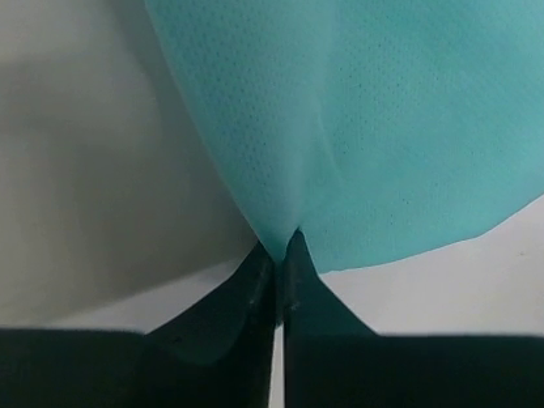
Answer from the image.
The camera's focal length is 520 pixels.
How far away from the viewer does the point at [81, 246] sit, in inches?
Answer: ~4.7 in
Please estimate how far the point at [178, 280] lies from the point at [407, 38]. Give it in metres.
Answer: ~0.087 m
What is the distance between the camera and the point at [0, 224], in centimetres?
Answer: ~10.7 cm
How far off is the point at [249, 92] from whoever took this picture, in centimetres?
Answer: ~11.1 cm
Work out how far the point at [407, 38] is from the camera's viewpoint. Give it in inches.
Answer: ~4.9 in
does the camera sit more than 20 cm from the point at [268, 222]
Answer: nope
